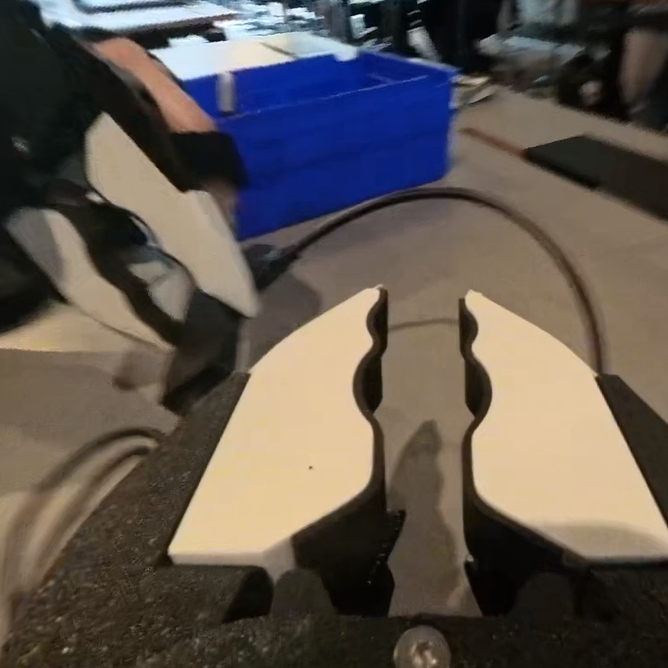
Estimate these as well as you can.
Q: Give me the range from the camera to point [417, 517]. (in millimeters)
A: 202mm
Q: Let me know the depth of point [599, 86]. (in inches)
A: 83.3in
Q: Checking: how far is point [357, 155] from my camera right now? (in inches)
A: 17.2in
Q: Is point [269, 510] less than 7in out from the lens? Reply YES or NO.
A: YES
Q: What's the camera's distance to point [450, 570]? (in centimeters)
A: 18.1cm
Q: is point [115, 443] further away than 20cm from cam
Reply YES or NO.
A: YES
